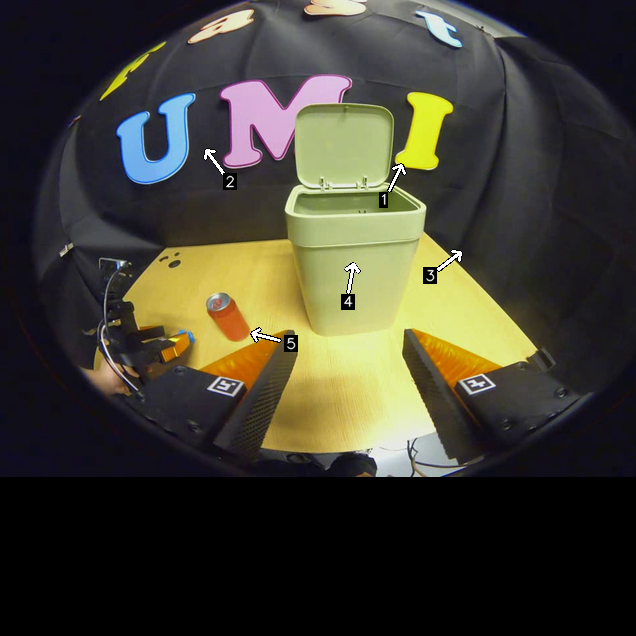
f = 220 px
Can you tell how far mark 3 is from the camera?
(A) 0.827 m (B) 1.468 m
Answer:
(A) 0.827 m
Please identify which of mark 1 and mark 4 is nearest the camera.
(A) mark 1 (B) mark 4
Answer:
(B) mark 4
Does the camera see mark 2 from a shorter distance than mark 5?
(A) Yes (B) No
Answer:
(B) No
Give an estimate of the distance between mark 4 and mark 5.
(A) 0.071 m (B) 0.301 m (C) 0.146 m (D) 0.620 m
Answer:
(B) 0.301 m
